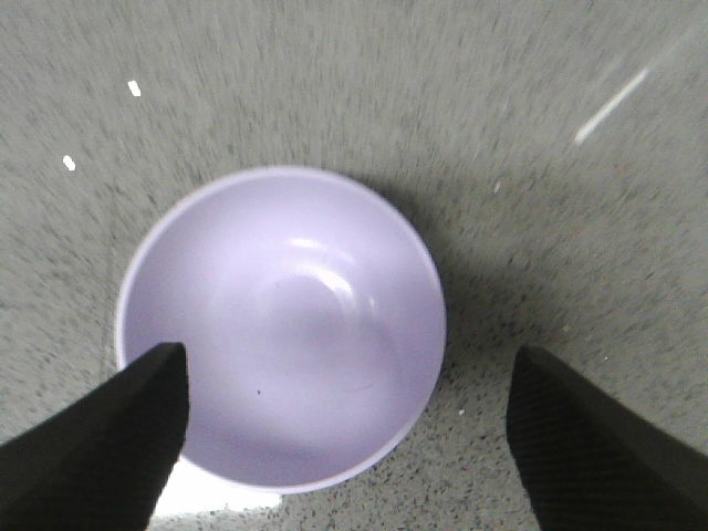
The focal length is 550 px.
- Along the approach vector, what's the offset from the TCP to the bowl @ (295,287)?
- About 144 mm
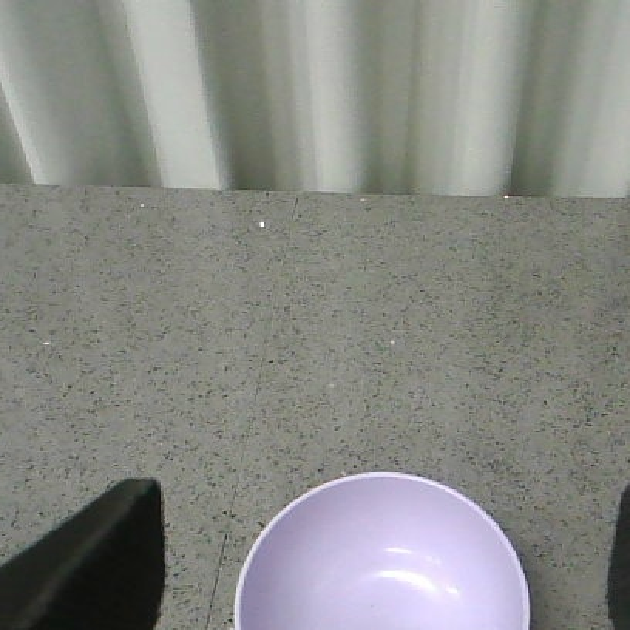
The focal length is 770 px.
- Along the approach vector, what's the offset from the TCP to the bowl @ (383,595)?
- About 225 mm
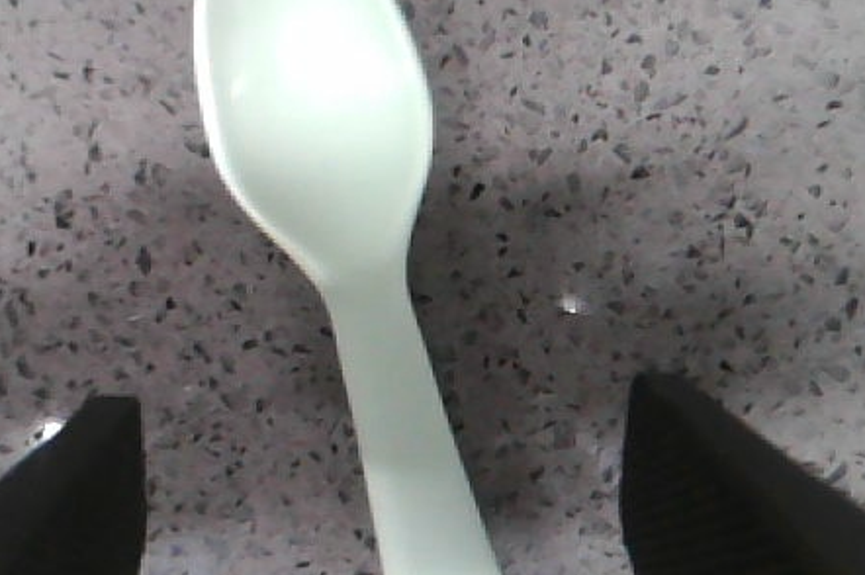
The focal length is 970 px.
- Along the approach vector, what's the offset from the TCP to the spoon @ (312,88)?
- About 38 mm
